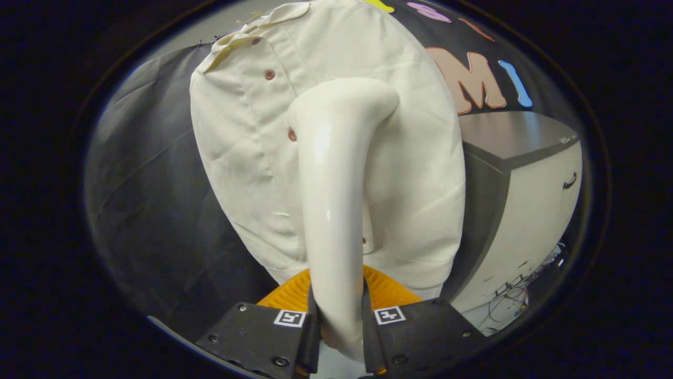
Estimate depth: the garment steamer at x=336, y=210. 90 millimetres.
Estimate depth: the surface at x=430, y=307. 60 millimetres.
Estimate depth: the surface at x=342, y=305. 84 millimetres.
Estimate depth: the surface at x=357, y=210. 94 millimetres.
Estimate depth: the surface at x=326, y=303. 85 millimetres.
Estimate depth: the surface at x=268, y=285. 470 millimetres.
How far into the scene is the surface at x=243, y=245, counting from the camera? 442 millimetres.
